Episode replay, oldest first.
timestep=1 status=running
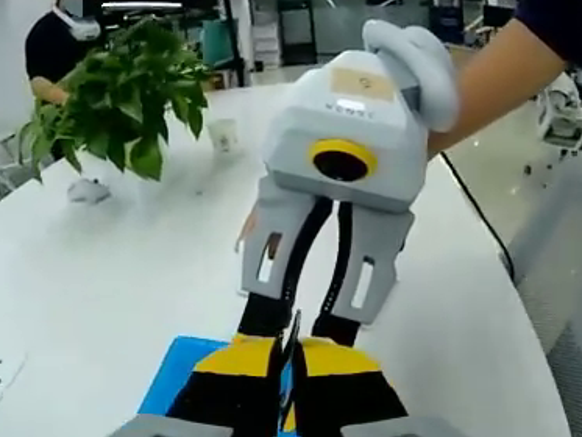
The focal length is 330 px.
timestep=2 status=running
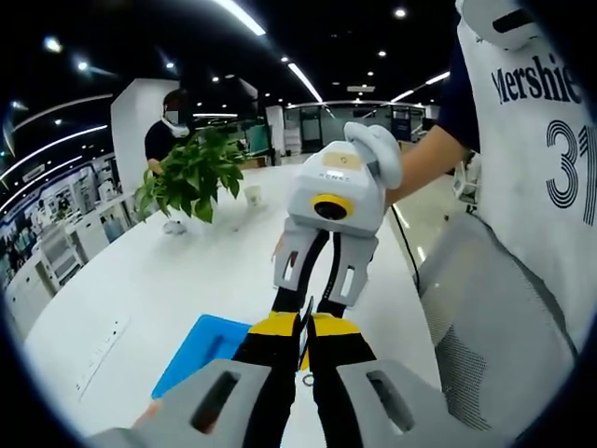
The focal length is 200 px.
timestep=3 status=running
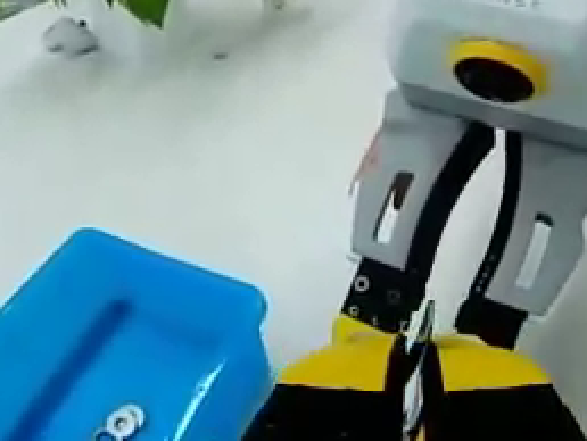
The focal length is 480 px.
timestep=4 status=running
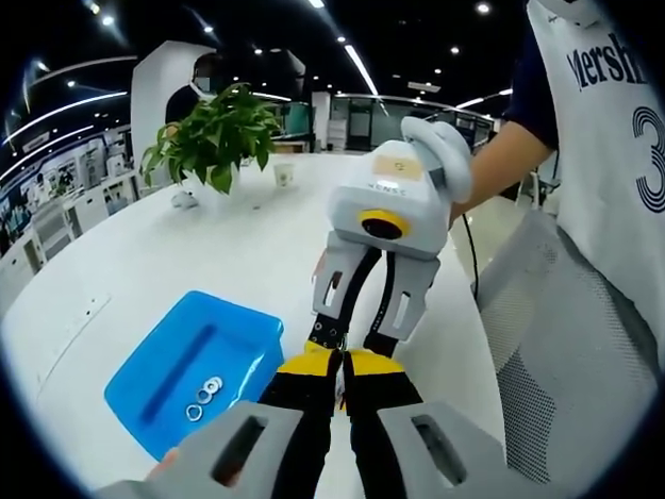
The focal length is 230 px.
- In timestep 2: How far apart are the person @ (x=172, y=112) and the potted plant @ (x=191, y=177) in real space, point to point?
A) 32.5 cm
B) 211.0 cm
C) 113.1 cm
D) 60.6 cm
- C) 113.1 cm
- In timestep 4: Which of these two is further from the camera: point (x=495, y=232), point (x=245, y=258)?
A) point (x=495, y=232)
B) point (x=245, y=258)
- A) point (x=495, y=232)
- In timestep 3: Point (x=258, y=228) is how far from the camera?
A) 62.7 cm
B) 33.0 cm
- B) 33.0 cm
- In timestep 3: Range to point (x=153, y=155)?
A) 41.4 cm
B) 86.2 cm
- A) 41.4 cm
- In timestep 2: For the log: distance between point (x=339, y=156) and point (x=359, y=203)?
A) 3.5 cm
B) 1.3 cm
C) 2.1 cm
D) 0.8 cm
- A) 3.5 cm
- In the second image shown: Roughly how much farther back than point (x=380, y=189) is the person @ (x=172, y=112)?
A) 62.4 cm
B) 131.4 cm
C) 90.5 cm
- C) 90.5 cm
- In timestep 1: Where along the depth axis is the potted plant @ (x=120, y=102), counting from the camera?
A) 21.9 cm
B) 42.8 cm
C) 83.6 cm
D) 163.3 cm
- B) 42.8 cm
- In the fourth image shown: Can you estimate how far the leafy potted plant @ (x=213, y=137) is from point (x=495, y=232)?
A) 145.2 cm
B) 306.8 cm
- B) 306.8 cm
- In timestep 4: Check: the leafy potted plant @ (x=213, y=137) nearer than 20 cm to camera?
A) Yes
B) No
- B) No
